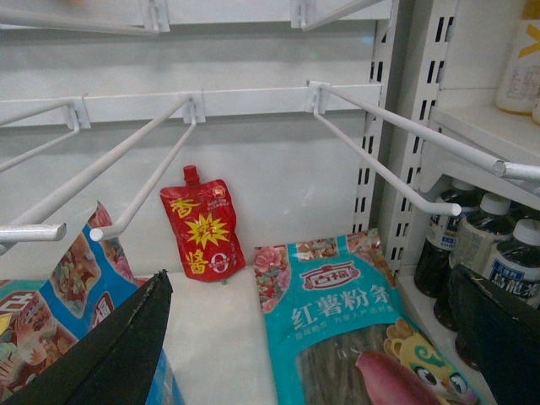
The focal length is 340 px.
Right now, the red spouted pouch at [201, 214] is 40 cm from the gripper tips.
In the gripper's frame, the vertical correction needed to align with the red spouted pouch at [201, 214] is 18 cm down.
